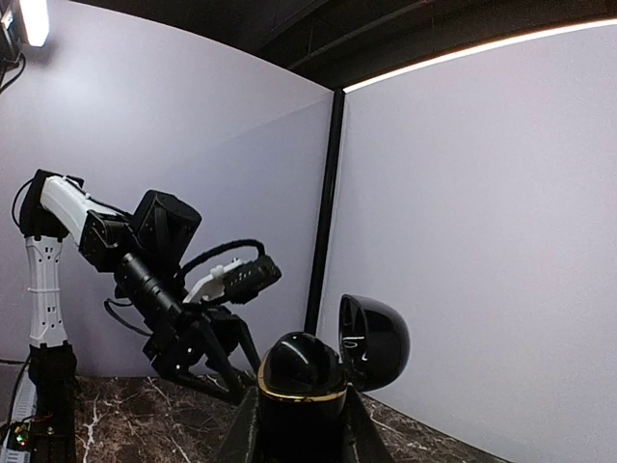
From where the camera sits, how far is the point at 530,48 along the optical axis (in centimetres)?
55.6

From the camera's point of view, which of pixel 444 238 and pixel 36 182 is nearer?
pixel 36 182

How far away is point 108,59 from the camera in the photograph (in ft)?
2.156

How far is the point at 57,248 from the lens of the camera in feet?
1.549

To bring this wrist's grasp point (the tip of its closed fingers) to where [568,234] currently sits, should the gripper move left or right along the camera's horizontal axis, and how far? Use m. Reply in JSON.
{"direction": "right", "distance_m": 0.519}

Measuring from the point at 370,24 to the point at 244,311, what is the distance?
99.28 inches

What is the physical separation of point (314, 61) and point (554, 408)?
11.543ft

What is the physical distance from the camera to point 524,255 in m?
0.566

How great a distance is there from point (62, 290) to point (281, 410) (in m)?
0.807

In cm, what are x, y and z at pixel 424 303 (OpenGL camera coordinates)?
(30.5, -17.3, -75.5)

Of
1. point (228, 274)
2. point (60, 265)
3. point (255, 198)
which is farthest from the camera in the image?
point (255, 198)

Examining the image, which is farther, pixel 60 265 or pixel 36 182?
pixel 60 265

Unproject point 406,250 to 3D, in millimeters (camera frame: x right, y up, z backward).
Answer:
(275, -47, -823)

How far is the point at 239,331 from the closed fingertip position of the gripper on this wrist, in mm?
244

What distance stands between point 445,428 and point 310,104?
3.349 feet

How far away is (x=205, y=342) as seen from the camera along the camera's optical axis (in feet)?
0.907

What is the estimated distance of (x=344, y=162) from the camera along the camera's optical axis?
1065mm

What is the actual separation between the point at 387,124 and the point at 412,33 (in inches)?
97.08

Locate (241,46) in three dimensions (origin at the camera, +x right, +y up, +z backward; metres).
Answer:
(-0.661, 2.104, -3.317)

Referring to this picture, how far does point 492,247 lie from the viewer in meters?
0.631

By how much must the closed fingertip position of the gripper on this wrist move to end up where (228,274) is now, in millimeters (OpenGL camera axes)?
(-67, 12, -209)

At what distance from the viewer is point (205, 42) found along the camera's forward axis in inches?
31.71

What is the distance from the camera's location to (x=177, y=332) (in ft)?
0.889

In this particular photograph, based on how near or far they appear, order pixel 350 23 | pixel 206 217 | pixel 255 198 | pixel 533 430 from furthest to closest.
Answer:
1. pixel 350 23
2. pixel 255 198
3. pixel 206 217
4. pixel 533 430

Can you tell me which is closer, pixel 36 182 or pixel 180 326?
pixel 180 326

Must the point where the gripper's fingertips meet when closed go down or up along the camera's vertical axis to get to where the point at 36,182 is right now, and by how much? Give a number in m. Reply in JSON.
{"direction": "up", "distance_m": 0.132}

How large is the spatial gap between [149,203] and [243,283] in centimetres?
13.3
